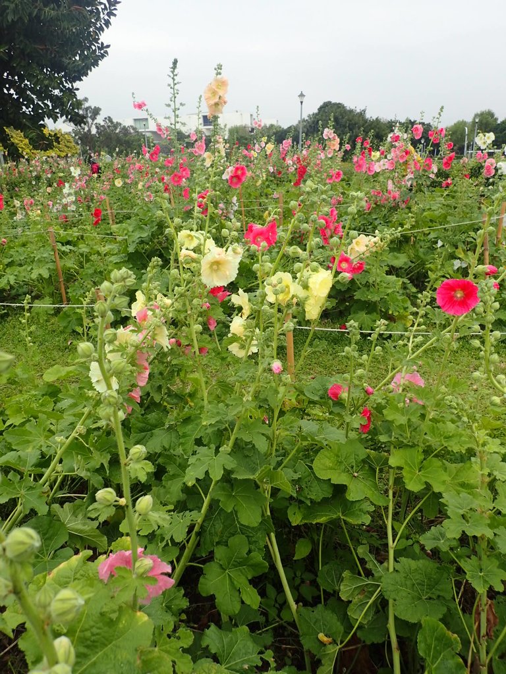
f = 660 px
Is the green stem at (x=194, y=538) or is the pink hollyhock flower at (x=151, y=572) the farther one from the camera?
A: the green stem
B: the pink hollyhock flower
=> A
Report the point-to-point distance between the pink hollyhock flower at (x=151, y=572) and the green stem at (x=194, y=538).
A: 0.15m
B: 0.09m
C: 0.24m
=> C
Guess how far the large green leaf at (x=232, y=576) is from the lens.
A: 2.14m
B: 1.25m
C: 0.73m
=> B
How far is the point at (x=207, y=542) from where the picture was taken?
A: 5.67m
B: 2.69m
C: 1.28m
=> C
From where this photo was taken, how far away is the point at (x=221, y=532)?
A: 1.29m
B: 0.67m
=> A
